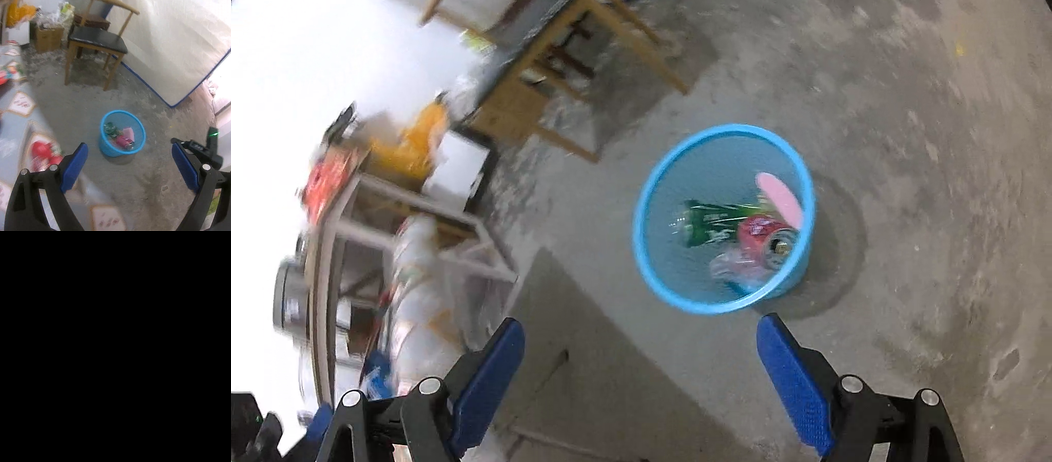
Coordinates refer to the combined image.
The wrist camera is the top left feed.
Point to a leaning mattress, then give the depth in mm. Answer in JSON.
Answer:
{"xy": [177, 39], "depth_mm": 857}

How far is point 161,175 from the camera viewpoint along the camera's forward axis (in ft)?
2.457

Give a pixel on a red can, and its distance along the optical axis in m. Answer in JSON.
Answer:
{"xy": [123, 141], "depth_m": 0.639}

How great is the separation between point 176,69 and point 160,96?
372mm

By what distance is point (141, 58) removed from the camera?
1.191 meters

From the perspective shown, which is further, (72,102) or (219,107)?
(219,107)

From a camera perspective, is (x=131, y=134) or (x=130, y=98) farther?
(x=130, y=98)

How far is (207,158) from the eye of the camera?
21.4 centimetres

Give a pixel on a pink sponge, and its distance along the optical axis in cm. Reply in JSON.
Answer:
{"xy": [128, 133], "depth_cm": 68.3}

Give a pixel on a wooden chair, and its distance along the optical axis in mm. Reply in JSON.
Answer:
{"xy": [99, 41], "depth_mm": 650}

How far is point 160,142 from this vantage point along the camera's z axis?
0.921m

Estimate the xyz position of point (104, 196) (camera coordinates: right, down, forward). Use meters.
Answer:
(-0.080, 0.464, 0.558)

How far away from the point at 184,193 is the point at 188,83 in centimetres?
107.0

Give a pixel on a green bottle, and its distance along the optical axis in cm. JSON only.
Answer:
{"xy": [111, 128], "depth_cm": 65.4}

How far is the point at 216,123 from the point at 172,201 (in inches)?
81.19

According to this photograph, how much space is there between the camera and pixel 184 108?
140.2 centimetres

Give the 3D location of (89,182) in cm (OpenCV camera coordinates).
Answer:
(-15.8, 38.1, 57.8)

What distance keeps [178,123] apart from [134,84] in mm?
668

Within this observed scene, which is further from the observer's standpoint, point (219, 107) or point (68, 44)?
point (219, 107)

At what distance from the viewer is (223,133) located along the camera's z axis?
1270 millimetres

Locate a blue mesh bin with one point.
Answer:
(109,150)

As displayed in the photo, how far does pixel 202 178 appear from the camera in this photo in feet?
0.188

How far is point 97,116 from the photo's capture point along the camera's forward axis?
84.6 centimetres
